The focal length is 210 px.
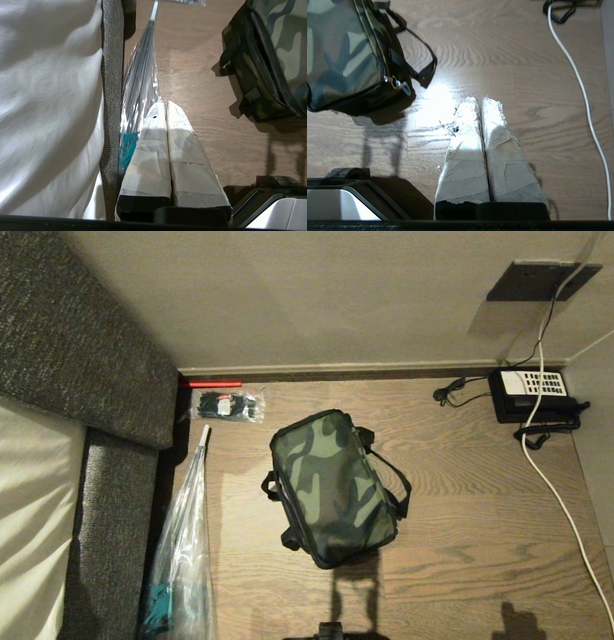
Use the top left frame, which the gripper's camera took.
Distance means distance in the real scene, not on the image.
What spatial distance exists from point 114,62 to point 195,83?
0.318 m

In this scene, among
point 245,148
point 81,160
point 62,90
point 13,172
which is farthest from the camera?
point 245,148

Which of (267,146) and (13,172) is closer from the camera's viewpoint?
(13,172)

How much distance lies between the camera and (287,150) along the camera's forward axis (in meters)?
0.629

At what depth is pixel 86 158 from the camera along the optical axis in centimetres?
22.6

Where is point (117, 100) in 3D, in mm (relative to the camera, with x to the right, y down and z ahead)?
(-80, -33, 455)

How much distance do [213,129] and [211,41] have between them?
11.01 inches

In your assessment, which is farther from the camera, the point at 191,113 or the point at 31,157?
the point at 191,113

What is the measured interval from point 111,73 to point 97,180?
18.4 centimetres

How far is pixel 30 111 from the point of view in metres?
0.117

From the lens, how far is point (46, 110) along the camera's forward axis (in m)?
0.136

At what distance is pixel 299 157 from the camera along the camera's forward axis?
627mm

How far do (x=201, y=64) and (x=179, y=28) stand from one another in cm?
13.7

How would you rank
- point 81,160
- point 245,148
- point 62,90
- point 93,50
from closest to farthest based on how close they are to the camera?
point 62,90
point 81,160
point 93,50
point 245,148

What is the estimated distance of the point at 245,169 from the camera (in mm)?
620

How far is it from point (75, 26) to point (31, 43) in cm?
8.4

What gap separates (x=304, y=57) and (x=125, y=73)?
0.451 m

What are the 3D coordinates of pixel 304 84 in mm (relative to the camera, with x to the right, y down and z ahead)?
(334, -68, 470)

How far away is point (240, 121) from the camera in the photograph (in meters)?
0.636

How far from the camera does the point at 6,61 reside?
0.104 m

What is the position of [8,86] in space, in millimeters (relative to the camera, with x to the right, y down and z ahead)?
(-75, -15, 103)

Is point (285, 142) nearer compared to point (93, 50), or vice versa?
point (93, 50)

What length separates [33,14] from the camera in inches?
4.88
